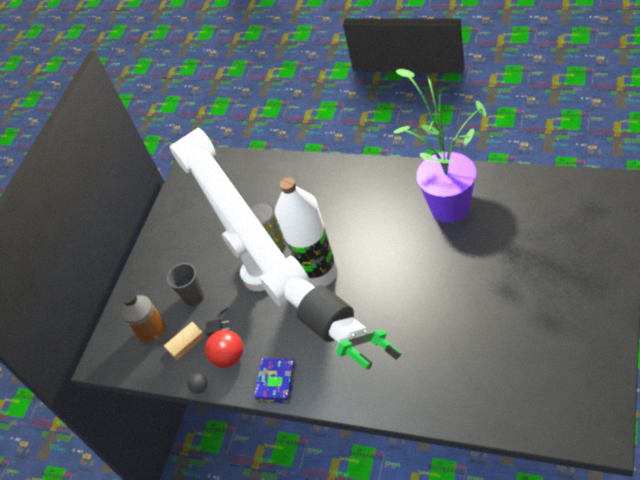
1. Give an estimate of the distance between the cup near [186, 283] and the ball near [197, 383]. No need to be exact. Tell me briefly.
Just about 0.3 m.
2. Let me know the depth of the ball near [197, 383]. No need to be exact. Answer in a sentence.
The ball near [197, 383] sits about 1.7 m away.
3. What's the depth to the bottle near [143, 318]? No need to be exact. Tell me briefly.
1.8 m from the camera.
